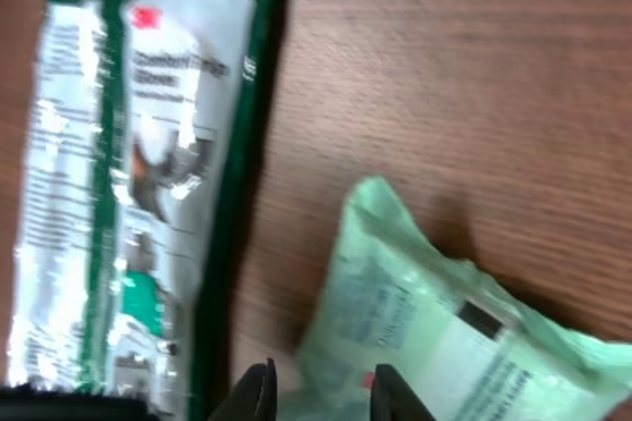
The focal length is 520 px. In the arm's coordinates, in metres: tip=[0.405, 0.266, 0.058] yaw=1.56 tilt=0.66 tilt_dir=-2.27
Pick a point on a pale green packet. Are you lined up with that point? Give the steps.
Pale green packet: pixel (520, 382)
Where the gripper would land if it went straight down: (406, 334)
Offset right in the picture ~ 0.027 m
Offset up in the picture ~ -0.007 m
Picture right, in the arm's axes = (cos(yaw), sin(yaw)) = (cos(1.56), sin(1.56)) = (0.011, 1.000)
Picture up, in the arm's axes = (-sin(yaw), cos(yaw)) = (-1.000, 0.011)
Move = offset right * picture right + offset up * picture up = 0.027 * (0.011, 1.000) + (-0.007) * (-1.000, 0.011) = (0.007, 0.027) m
Goal = tip + move = (0.405, 0.266) + (0.007, 0.027) = (0.412, 0.293) m
Distance to move = sqrt(0.007**2 + 0.027**2) = 0.028 m
Lined up (within 0.02 m)? 0.028 >= 0.02, so no
